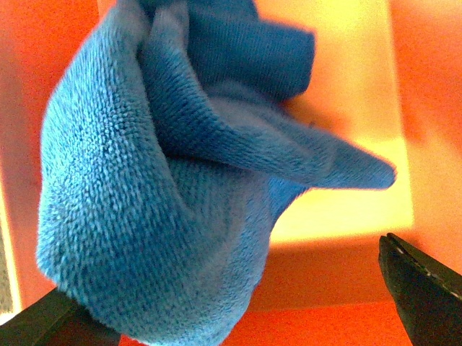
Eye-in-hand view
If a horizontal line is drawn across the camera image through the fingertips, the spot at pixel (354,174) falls above it.
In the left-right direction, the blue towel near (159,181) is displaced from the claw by 2.5 cm left.
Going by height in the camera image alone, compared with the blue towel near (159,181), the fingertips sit lower.
